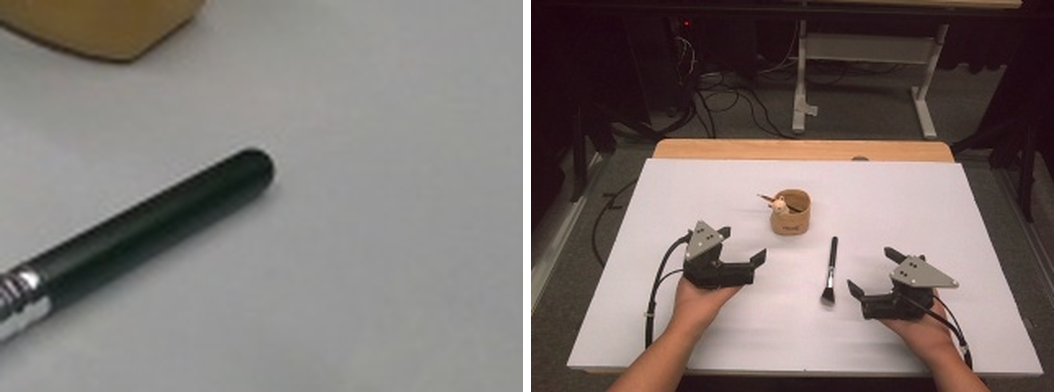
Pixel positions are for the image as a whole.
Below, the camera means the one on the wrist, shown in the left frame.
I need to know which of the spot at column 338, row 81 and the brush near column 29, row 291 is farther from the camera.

the spot at column 338, row 81

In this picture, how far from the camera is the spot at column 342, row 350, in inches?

7.4 in

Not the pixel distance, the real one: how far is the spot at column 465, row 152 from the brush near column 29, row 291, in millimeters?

138 mm

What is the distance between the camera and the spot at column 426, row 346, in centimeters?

19.5 cm

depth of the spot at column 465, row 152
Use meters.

0.256 m

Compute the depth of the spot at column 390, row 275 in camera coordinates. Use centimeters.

21.0 cm

